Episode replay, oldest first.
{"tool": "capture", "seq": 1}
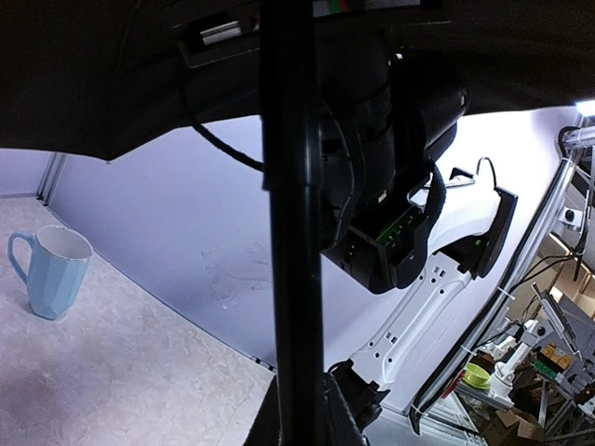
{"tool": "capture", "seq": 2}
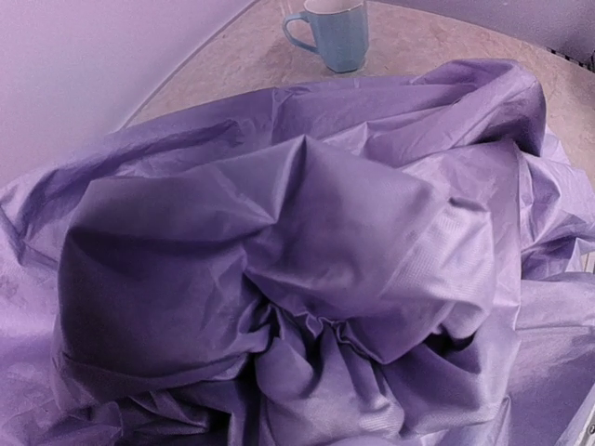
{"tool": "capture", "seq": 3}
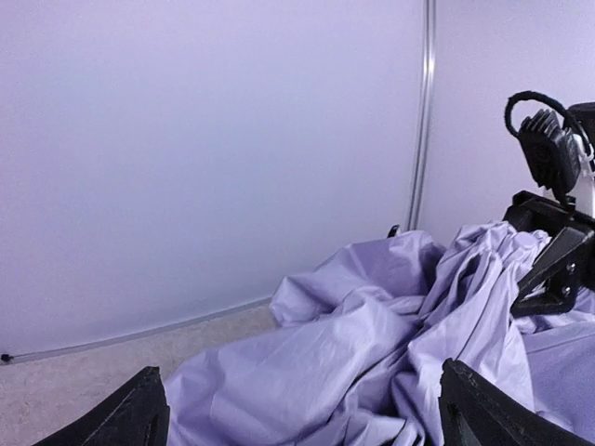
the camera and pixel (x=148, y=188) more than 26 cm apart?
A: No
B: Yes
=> B
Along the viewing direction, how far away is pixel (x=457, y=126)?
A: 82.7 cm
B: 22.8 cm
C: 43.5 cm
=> A
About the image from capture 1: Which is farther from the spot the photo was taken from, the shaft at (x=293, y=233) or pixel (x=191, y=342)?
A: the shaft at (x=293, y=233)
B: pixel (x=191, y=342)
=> B
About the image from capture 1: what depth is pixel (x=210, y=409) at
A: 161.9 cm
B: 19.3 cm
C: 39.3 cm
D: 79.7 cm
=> C
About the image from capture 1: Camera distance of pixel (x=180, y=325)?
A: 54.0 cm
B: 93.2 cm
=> A
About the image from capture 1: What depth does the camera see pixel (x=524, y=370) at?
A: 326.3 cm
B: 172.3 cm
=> A
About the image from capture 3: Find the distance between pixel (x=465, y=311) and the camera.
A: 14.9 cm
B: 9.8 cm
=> A
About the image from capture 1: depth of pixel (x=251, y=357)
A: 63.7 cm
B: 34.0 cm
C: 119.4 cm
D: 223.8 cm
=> A
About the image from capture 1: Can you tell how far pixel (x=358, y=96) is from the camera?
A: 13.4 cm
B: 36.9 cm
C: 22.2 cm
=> A
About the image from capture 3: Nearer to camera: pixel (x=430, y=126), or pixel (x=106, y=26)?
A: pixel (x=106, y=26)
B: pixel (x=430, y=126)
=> A
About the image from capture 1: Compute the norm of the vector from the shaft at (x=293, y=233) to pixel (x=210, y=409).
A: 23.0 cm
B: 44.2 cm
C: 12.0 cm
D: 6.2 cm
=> B
